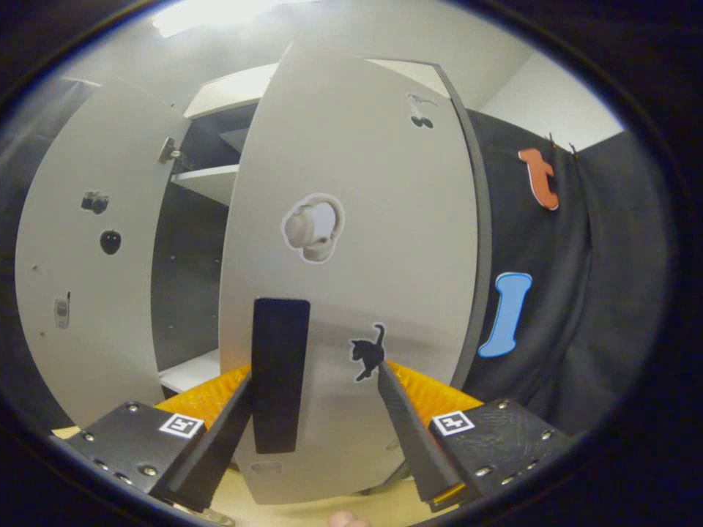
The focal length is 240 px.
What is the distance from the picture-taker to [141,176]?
0.786 feet

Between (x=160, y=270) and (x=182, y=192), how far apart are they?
18.4 cm

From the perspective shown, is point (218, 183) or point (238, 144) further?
point (238, 144)

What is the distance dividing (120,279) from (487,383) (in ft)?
3.304

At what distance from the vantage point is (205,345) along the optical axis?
1.565 feet

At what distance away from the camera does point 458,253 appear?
22.5cm

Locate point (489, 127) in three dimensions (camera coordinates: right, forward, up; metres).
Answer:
(0.547, 0.634, 0.574)

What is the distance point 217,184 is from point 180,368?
446 mm

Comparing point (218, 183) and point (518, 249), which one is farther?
point (518, 249)

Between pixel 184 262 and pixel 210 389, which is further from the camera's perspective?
pixel 184 262

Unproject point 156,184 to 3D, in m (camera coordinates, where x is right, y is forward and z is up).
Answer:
(-0.328, 0.279, 0.161)

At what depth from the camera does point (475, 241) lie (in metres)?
0.241

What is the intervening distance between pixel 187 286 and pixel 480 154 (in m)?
0.594

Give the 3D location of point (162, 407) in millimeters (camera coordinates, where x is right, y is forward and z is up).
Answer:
(-87, 64, -80)

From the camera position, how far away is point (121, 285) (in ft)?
0.742

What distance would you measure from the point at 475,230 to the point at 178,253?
19.98 inches

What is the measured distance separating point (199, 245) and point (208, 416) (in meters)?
0.483

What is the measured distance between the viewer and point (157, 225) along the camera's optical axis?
0.307m

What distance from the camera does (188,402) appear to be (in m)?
0.076

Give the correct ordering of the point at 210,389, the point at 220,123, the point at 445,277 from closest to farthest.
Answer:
the point at 210,389
the point at 445,277
the point at 220,123

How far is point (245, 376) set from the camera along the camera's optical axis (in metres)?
0.119

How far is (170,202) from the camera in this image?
33.0 centimetres

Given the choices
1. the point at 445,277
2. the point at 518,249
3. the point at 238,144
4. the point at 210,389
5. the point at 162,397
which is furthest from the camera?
the point at 518,249
